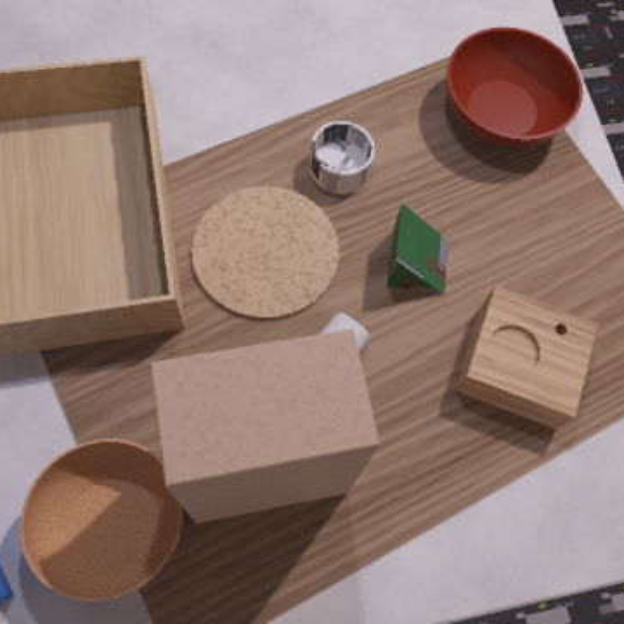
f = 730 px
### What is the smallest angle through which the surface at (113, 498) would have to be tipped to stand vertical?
Approx. 90°.

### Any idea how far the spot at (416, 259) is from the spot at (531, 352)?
Approx. 99 mm.

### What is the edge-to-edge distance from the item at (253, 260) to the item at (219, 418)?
Approx. 68 mm.

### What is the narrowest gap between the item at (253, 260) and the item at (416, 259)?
Approx. 37 mm.

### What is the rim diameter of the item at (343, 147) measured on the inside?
Approx. 41 mm.

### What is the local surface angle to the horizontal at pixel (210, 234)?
Approx. 0°.

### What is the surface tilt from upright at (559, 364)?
Approx. 90°.

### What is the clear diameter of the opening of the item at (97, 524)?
Approx. 85 mm.

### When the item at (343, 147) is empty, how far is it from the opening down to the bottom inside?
Approx. 20 mm.

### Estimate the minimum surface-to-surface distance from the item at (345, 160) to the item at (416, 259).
Approx. 43 mm.

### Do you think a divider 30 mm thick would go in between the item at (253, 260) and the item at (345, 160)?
Nope.

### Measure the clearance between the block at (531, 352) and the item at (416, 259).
Approx. 27 mm.

